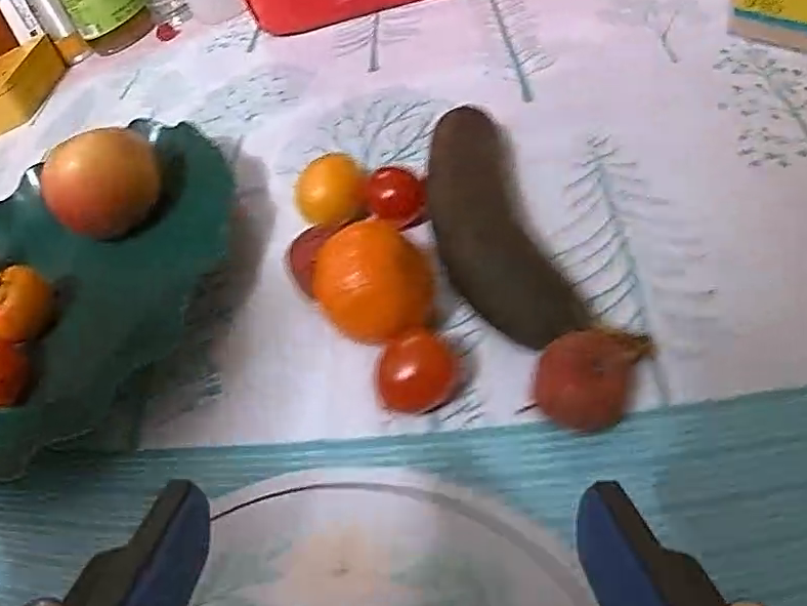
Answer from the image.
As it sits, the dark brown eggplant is 3 centimeters tall.
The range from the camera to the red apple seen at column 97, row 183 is 29 centimeters.
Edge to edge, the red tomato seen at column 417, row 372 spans 3 centimeters.
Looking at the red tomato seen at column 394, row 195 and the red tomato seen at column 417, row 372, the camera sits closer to the red tomato seen at column 417, row 372.
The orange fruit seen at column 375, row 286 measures 4 centimeters across.
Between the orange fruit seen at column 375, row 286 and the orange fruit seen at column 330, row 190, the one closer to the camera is the orange fruit seen at column 375, row 286.
